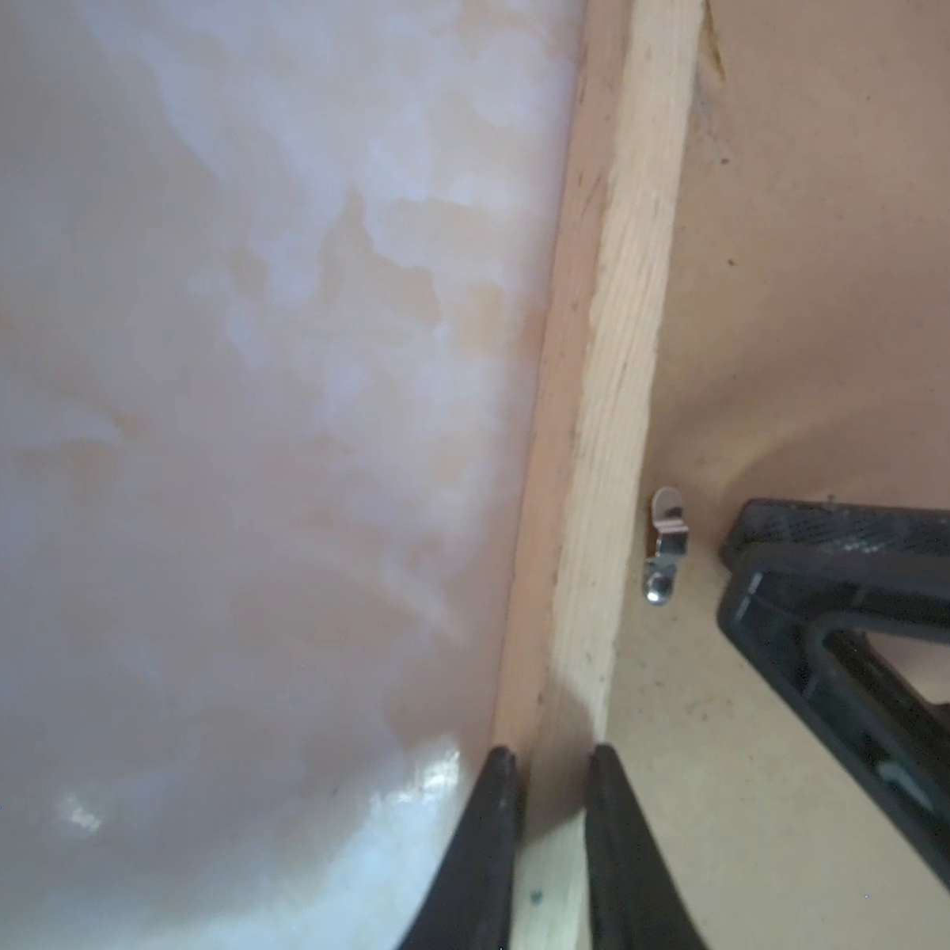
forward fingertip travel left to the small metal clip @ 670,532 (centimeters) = 3.0
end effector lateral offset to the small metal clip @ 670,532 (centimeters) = right: 2.6
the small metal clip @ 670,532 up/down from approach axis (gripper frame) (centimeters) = up: 3.0
